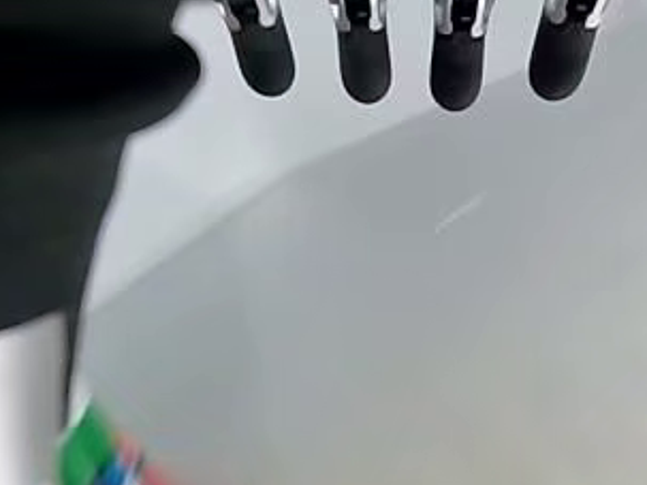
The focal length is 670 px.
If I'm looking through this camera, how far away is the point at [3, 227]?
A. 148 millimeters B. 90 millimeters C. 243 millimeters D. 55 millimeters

D. 55 millimeters

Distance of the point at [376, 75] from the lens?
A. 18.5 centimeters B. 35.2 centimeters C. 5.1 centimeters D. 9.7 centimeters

A. 18.5 centimeters

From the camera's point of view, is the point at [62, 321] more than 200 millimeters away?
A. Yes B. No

B. No

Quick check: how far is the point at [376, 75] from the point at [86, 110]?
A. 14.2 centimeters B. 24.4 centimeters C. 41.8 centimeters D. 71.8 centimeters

A. 14.2 centimeters

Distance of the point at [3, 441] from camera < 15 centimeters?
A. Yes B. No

A. Yes

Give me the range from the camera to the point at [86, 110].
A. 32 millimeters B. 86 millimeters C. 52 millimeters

C. 52 millimeters

